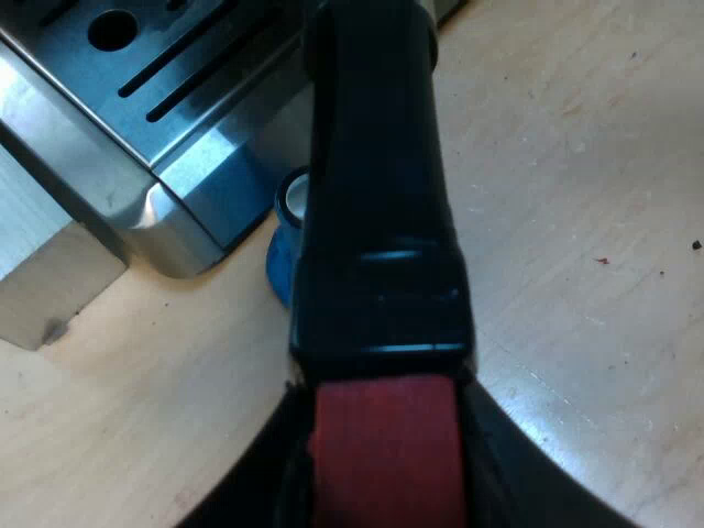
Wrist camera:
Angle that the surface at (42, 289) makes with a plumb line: 0 deg
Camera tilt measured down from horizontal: 69 deg
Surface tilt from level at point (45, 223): 0 deg
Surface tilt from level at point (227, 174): 77 deg
